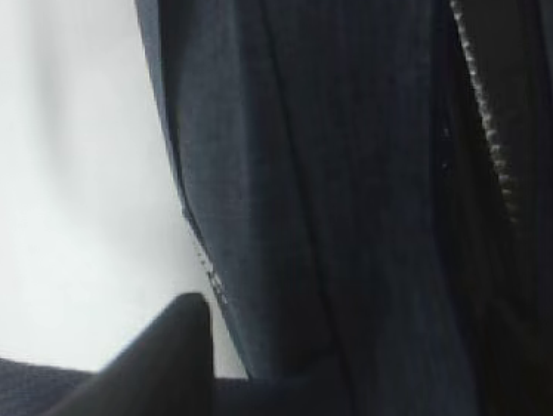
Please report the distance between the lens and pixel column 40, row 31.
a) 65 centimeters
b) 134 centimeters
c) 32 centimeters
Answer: c
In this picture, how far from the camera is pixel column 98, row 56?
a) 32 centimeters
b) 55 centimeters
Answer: a
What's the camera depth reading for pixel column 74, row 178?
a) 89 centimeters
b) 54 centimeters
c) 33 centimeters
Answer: c
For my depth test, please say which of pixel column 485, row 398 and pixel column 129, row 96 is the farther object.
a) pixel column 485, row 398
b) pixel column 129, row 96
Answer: b
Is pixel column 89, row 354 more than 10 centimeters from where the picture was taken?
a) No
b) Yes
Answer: b
